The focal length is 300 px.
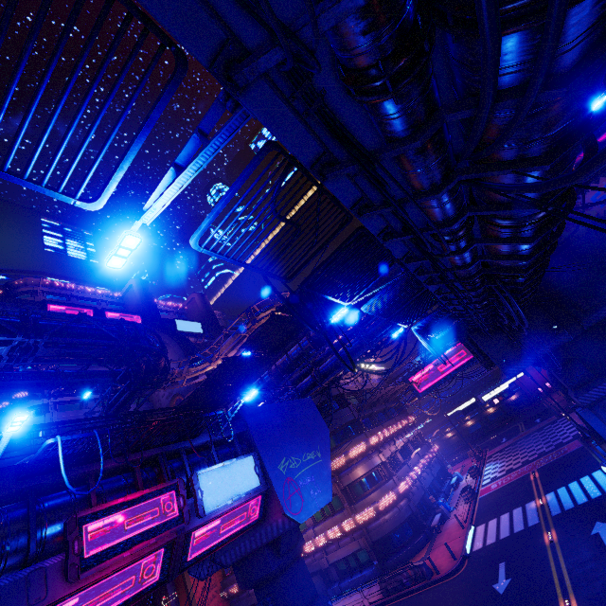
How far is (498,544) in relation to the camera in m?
19.8

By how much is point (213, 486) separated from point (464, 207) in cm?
1329

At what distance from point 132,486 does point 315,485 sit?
9.70 metres

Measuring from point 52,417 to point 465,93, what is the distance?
54094mm

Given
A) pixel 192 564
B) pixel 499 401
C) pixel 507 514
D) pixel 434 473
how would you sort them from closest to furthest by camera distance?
pixel 192 564 < pixel 507 514 < pixel 499 401 < pixel 434 473

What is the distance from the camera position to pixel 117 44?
292 centimetres

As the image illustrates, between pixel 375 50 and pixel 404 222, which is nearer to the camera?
pixel 375 50

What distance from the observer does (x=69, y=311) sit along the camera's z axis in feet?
151

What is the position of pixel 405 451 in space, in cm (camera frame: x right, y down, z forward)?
(1223, 1764, 3606)

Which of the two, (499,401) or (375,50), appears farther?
(499,401)

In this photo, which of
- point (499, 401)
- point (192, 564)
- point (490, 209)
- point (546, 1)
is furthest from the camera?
point (499, 401)

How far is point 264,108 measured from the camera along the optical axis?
12.2 ft

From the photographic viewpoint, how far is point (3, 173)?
3.21 m

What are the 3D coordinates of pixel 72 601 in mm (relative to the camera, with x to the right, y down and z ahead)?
(-6189, 8018, 8133)

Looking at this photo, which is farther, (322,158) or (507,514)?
(507,514)

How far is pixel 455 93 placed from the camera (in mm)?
4246

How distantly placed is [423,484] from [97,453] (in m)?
31.4

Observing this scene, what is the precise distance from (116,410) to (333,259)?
1111 inches

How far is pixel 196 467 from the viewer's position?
13.0 metres

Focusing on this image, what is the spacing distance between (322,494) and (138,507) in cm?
1000

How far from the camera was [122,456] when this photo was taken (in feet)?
35.8

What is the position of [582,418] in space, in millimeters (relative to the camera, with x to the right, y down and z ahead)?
(23173, 9528, 25094)

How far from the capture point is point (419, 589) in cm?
2039
